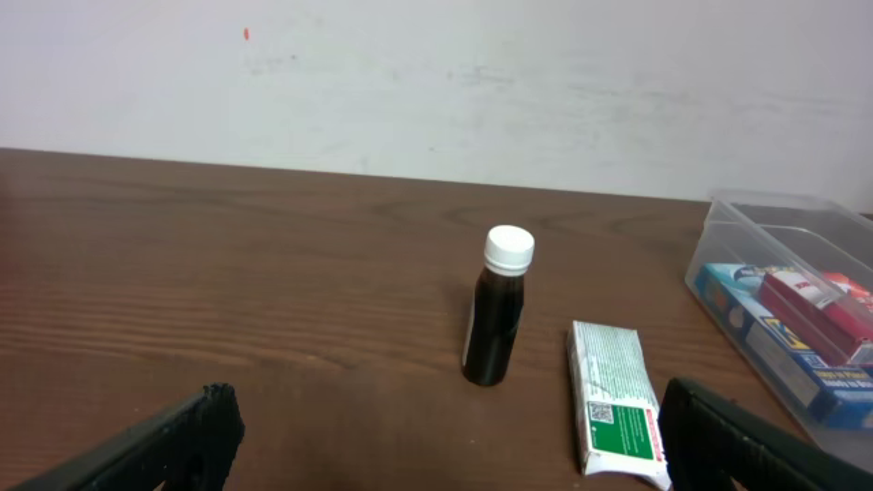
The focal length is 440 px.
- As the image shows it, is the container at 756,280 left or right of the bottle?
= right
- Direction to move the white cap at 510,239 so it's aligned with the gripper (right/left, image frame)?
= left
